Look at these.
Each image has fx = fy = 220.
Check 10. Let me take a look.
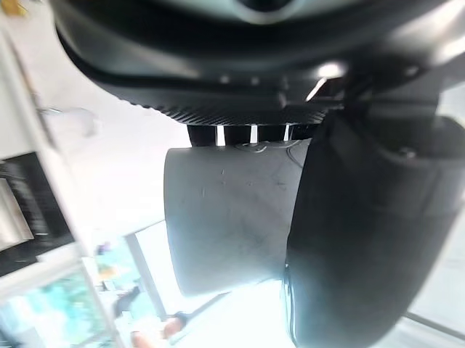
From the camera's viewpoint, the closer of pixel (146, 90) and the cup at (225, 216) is pixel (146, 90).
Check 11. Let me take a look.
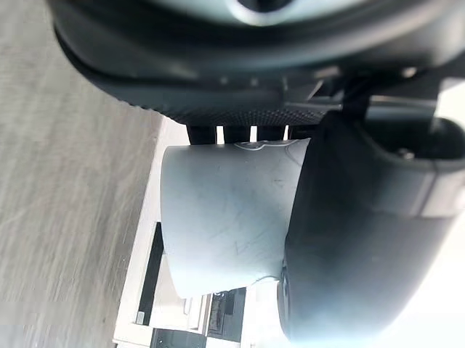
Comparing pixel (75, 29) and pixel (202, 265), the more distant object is pixel (202, 265).
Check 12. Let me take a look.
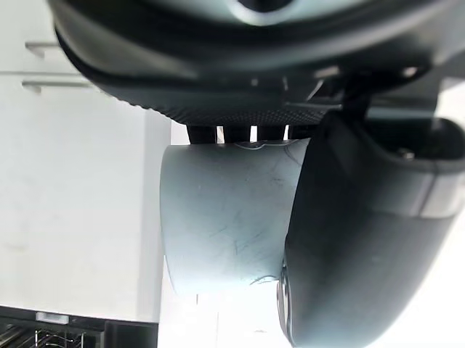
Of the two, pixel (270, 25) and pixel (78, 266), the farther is pixel (78, 266).
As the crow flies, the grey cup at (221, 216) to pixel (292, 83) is 54 millimetres.
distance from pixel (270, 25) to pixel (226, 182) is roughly 57 millimetres
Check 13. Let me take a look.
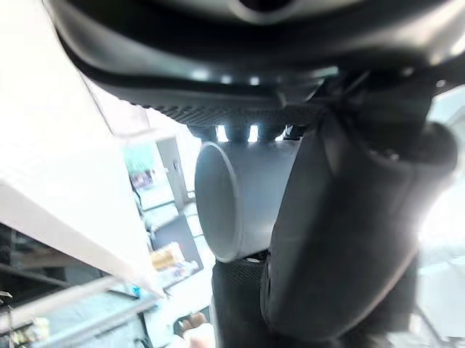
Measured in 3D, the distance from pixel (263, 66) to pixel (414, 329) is 88 millimetres.
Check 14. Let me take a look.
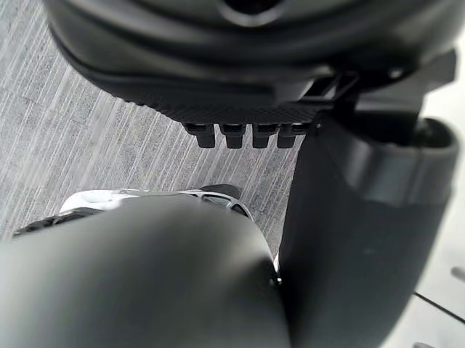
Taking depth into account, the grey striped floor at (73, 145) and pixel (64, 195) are 148 millimetres apart.
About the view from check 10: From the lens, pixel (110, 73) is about 50 millimetres away.
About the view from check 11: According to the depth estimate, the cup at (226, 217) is 83 millimetres from the camera.
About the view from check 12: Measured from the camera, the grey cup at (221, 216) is 84 millimetres away.
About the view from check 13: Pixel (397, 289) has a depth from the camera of 62 millimetres.
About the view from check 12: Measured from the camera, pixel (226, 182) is 88 millimetres away.
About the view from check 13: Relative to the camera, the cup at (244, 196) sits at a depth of 85 millimetres.
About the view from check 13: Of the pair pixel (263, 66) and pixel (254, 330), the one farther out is pixel (254, 330).
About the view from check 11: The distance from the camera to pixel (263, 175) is 87 millimetres.
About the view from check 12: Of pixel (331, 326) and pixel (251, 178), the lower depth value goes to pixel (331, 326).
